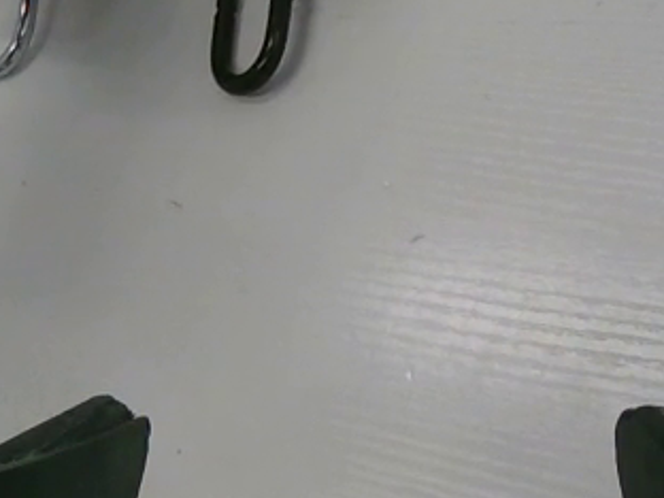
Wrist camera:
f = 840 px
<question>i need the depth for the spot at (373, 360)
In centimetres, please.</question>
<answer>About 28.4 cm</answer>
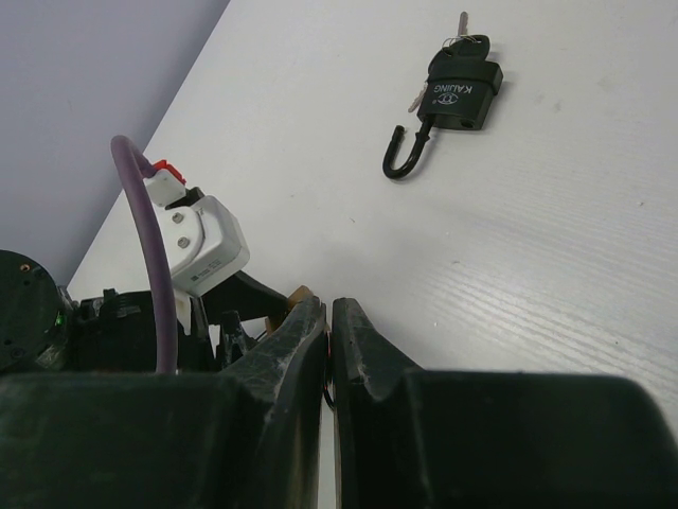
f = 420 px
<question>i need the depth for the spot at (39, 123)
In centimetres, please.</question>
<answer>About 63.3 cm</answer>
